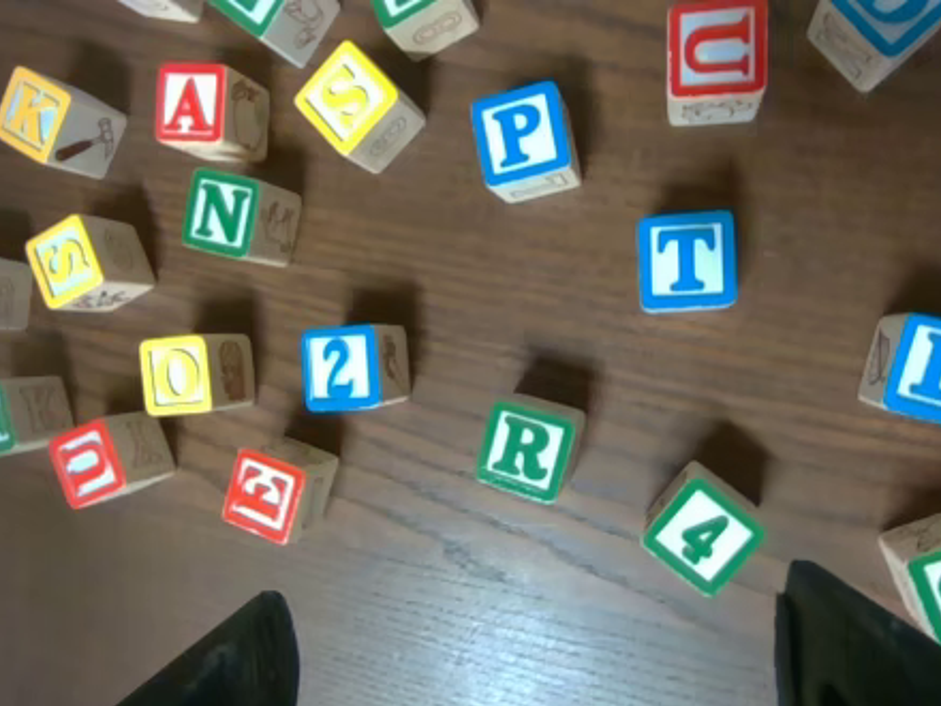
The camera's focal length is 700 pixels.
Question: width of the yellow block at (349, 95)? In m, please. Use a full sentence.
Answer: From the image, the width of the yellow block at (349, 95) is estimated at 0.030 m.

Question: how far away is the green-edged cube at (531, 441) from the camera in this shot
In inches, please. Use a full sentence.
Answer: The camera sees the green-edged cube at (531, 441) at a depth of 9.4 in.

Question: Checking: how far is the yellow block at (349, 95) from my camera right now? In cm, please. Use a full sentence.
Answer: Along the camera's viewing axis, the yellow block at (349, 95) is 24.5 cm out.

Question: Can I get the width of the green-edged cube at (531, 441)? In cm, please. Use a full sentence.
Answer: The breadth of the green-edged cube at (531, 441) is about 3.2 cm.

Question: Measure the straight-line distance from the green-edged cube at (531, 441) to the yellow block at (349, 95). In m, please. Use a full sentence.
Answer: A straight line from the green-edged cube at (531, 441) to the yellow block at (349, 95) would be 0.138 m long.

